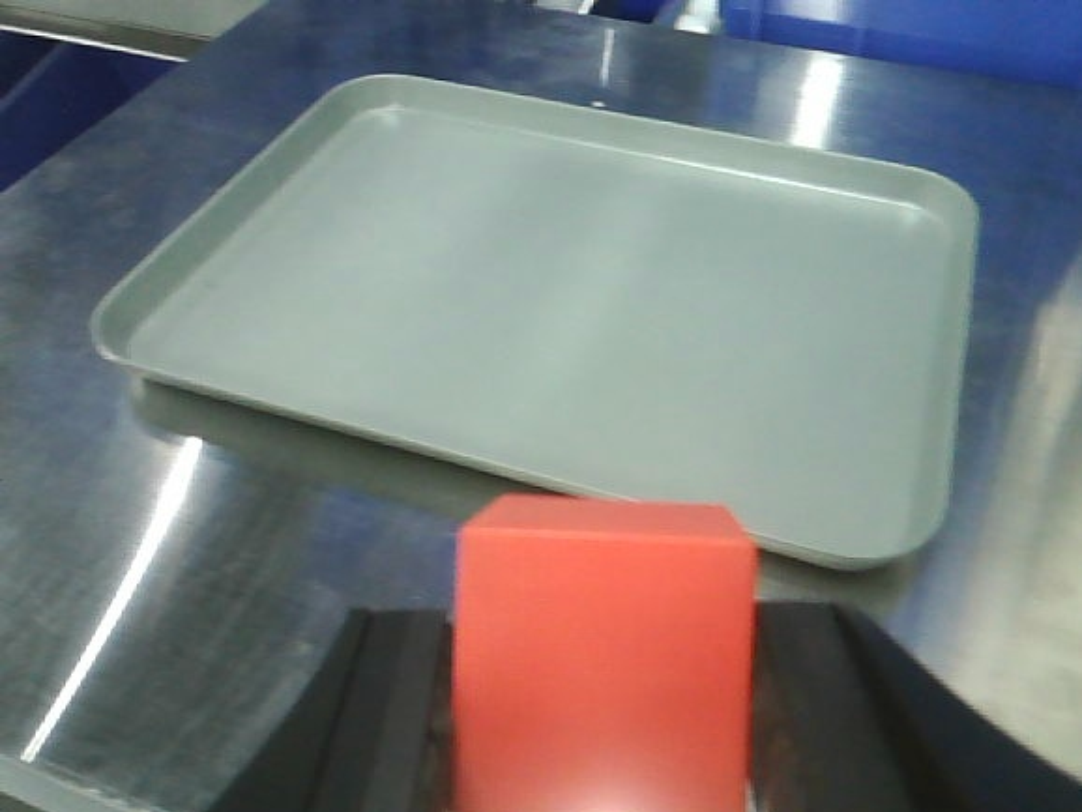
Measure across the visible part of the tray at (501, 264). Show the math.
Real size ≈ 34.0 cm
Edges: (223, 188), (958, 391)
Size in the image = √((958 − 223)² + (391 − 188)²) = 763 px
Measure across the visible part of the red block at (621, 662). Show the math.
Real size ≈ 3.3 cm
Edges: (453, 653), (750, 669)
Size in the image = √((750 − 453)² + (669 − 653)²) = 297 px
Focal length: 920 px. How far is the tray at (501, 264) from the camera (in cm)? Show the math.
Distance from the camera = focal length × real size / size in the image = 920 × 34.0 / 763 = 41.0 cm
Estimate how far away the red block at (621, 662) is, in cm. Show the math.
Distance from the camera = focal length × real size / size in the image = 920 × 3.3 / 297 = 10.2 cm
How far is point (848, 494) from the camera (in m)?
0.336
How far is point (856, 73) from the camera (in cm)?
54.4
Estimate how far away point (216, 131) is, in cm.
51.5
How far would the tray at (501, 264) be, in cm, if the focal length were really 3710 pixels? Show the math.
Distance from the camera = focal length × real size / size in the image = 3710 × 34.0 / 763 = 165.3 cm
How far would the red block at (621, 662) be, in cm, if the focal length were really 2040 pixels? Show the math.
Distance from the camera = focal length × real size / size in the image = 2040 × 3.3 / 297 = 22.7 cm
